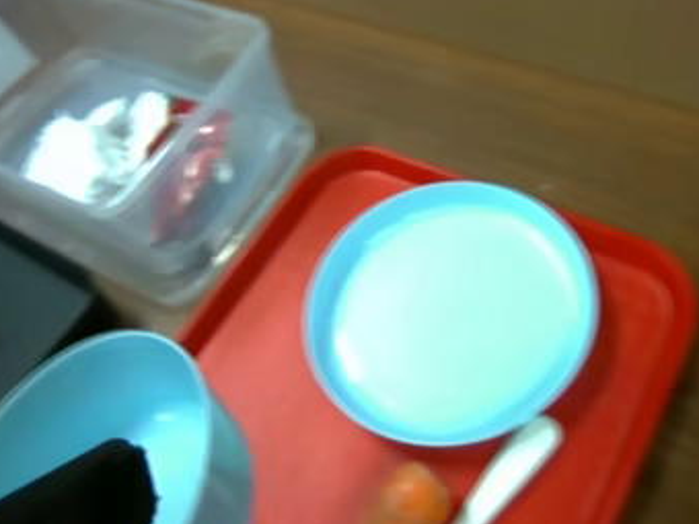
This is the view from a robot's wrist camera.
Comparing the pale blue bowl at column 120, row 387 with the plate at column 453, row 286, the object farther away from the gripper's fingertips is the plate.
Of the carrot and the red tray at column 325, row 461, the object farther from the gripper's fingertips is the red tray.
